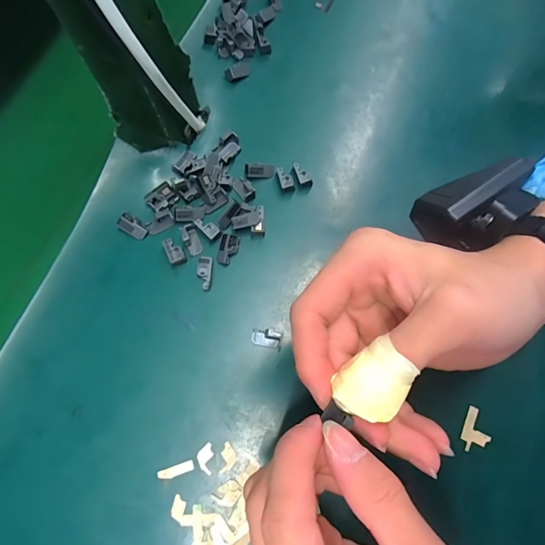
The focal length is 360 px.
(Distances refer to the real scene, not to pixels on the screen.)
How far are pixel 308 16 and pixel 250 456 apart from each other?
0.387 m

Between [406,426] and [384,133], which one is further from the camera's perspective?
[384,133]

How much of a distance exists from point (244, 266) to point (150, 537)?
6.91 inches

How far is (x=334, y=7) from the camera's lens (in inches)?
14.07

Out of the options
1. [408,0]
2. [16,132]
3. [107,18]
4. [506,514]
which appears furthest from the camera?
[16,132]

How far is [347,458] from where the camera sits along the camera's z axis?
0.481 feet

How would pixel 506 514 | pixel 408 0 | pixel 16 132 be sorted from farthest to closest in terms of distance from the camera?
pixel 16 132 > pixel 408 0 > pixel 506 514

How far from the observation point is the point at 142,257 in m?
0.269

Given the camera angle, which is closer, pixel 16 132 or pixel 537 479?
pixel 537 479

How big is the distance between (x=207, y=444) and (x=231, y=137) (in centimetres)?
22.8

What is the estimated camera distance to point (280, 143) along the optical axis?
0.996 feet

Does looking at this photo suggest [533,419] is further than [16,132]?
No

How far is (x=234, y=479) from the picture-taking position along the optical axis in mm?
223

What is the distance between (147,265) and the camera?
0.267 metres

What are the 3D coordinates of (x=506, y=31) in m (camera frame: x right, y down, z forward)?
(0.226, -0.232, 0.352)

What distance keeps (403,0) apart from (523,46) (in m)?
0.122

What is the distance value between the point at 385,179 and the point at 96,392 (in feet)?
0.865

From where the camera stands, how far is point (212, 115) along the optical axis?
0.307 meters

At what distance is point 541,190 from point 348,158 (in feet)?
0.440

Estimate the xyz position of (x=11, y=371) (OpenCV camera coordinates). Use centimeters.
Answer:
(-16.9, 6.4, 23.6)

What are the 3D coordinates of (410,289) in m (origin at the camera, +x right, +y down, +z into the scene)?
(0.063, 0.008, 0.167)

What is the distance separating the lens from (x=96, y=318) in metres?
0.253

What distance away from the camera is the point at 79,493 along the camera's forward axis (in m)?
0.221
